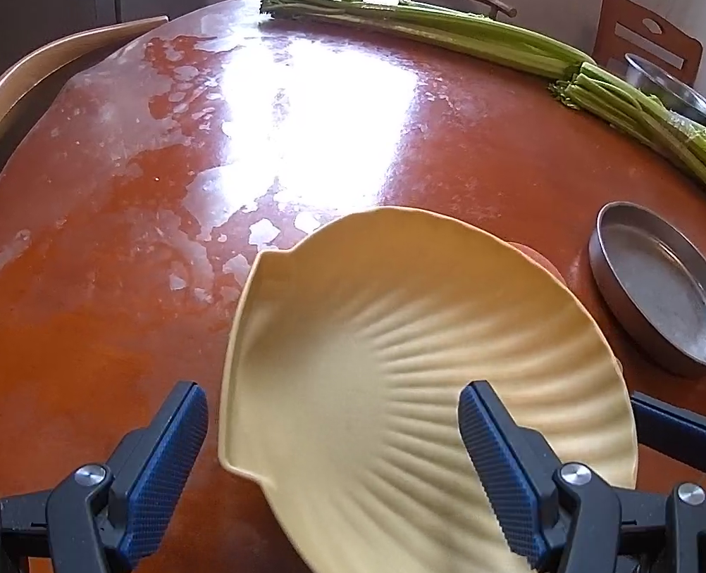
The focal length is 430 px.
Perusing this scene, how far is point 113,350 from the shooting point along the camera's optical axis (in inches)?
6.20

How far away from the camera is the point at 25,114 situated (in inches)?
14.99

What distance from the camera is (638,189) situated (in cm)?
33.4

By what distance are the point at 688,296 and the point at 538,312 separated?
20.1 cm

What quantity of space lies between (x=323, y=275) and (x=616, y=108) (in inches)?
17.81

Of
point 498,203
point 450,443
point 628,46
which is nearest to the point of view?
point 450,443

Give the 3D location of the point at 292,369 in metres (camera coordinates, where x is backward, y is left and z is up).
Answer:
(-0.136, 0.019, -0.027)

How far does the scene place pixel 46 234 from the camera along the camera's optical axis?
185 mm

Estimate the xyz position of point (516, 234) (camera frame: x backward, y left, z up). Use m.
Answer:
(-0.251, -0.101, 0.032)

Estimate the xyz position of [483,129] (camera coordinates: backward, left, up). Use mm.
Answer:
(-330, -109, 129)

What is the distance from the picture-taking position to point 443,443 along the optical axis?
13.1cm

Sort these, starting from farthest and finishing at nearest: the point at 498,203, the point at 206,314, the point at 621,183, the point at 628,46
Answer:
the point at 628,46, the point at 621,183, the point at 498,203, the point at 206,314

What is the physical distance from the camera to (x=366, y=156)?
271mm

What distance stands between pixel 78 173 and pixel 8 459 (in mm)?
172

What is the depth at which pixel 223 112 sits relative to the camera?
27.7 centimetres

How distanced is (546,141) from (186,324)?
0.331 meters

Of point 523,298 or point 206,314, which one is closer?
point 523,298

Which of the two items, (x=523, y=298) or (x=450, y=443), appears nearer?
(x=450, y=443)

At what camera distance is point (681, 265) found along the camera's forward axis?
266mm

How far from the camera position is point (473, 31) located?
0.426 meters

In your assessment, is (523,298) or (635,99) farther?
(635,99)

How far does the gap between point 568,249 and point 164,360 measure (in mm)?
239

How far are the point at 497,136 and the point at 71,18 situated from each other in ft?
2.361
